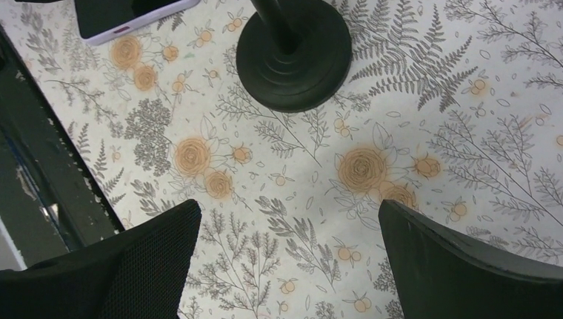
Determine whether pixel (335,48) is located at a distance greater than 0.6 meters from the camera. no
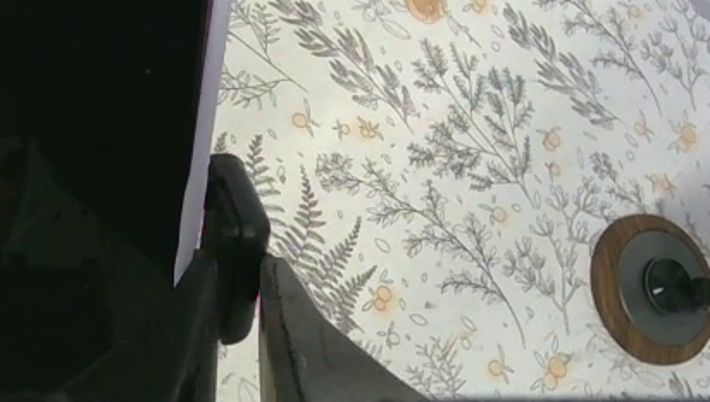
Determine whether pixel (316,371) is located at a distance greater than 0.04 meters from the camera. yes
